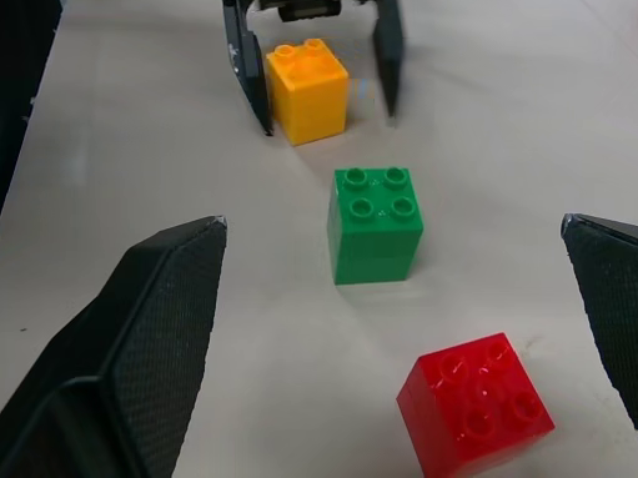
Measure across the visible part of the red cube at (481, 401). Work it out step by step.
Real span ≈ 4.2 cm
Edge pixels: (407, 428), (532, 384)
Apparent span = √((532 − 407)² + (428 − 384)²) = 133 px
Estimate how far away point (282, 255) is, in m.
0.206
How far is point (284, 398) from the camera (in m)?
0.165
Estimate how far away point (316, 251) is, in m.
0.209
